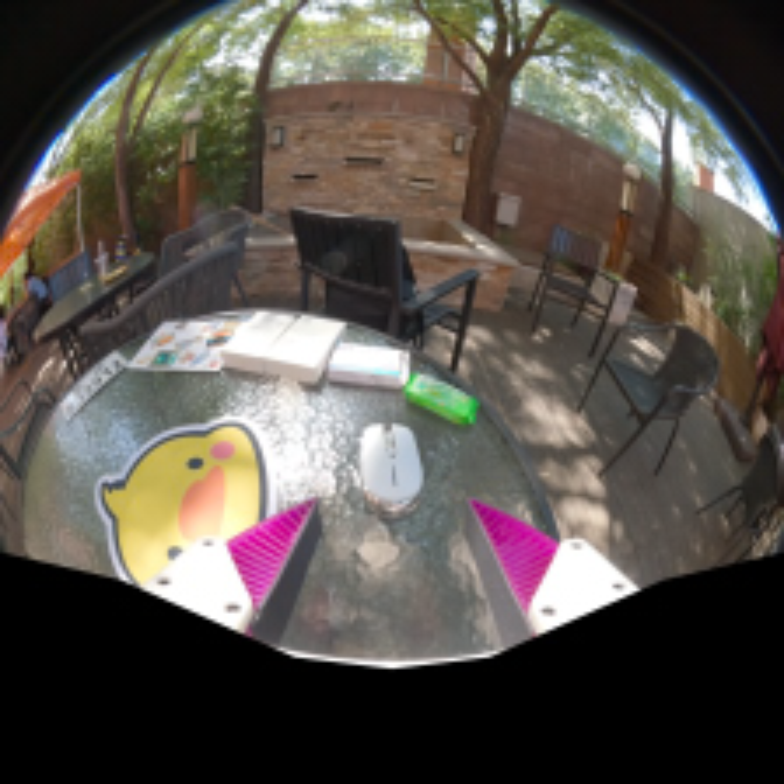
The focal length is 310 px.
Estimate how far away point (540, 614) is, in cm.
6.0
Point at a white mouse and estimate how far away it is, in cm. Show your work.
Location: (390, 460)
Edge pixels: (362, 469), (421, 469)
Span in the image = 421 − 362 = 59 px
Actual span ≈ 5.6 cm
Depth = focal length × actual span / span in the image = 310 × 5.6 / 59 = 29.4 cm
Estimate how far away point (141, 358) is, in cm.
38.9
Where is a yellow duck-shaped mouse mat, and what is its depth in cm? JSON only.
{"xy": [183, 488], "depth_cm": 24.5}
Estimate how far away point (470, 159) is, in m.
2.903
